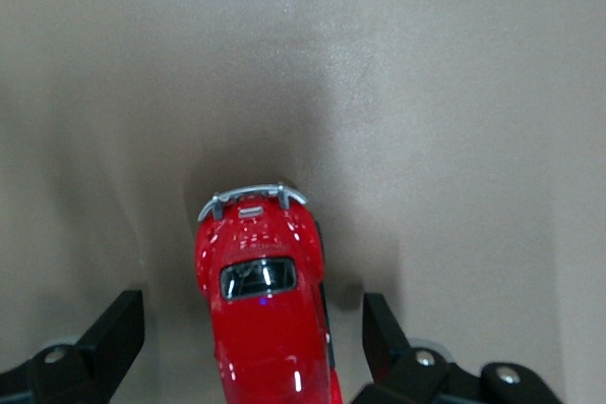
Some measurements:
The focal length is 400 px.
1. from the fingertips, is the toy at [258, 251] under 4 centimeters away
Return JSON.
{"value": false}
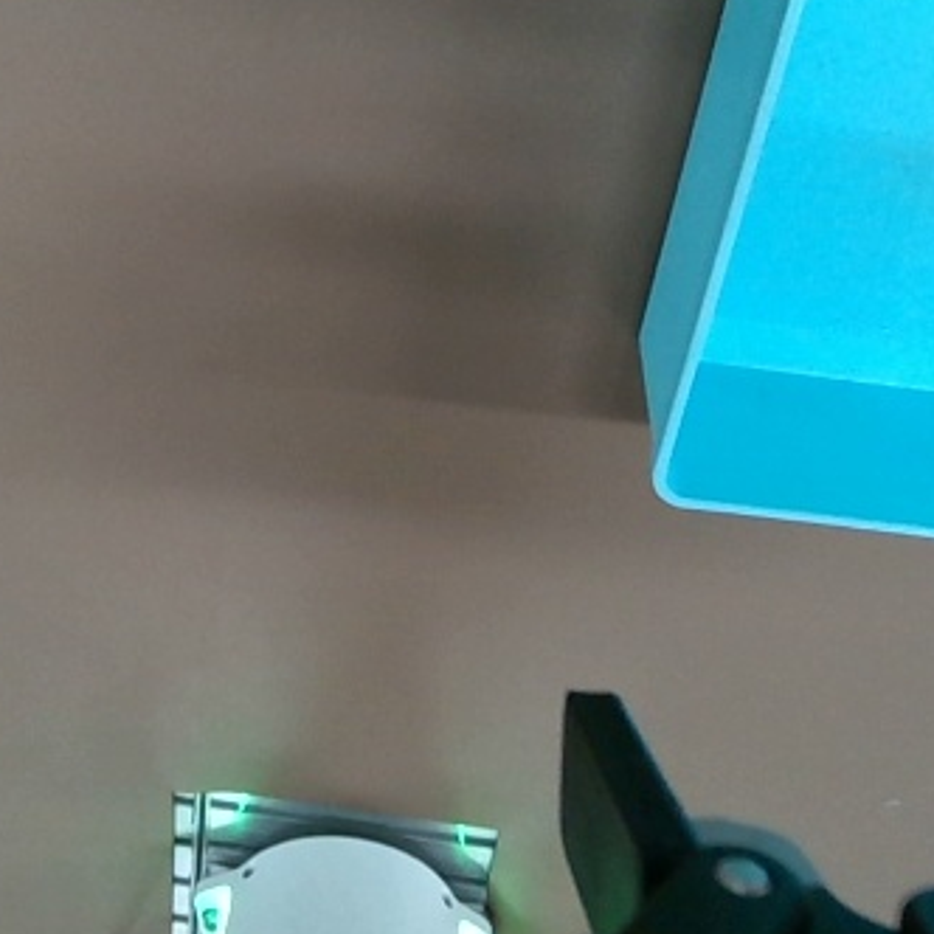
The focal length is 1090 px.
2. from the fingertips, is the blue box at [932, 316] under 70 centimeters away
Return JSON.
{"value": true}
